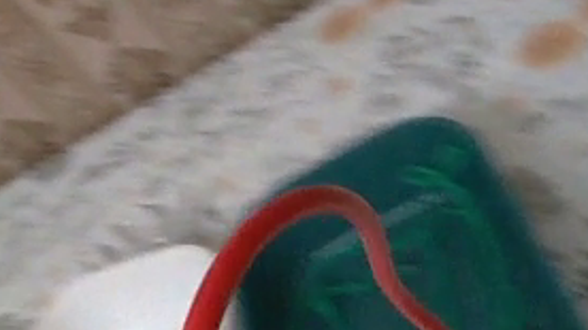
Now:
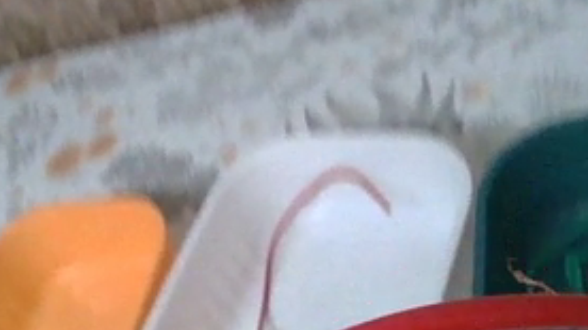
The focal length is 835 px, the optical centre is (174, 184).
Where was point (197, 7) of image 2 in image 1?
out of view
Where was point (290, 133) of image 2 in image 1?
[88, 266]
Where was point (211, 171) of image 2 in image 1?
[32, 320]
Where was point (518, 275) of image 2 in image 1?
[283, 324]
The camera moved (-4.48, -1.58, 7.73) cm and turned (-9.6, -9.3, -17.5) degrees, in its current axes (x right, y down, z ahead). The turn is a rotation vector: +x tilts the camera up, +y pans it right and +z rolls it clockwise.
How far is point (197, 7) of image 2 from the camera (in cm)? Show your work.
Same point in image 1: out of view, so can't triangulate
Depth ~ 79.2 cm
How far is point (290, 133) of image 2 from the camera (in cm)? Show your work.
Same point in image 1: (88, 266)
Lens distortion: small
Without the rotation = (88, 266) rotated by (9.6, 9.3, 17.5) degrees = (223, 119)
Shift in x = 223 - 290 = -67 px
Pixels from centre = 223 - 174 = 49 px
Depth = (focal length * move right - pixels from centre * move ahead) / shift = (835 * (-4.48) - 49 * 7.73) / (-67) = (-3740.8 - 378.77) / (-67) = -4119.57 / (-67) = 61.5 cm
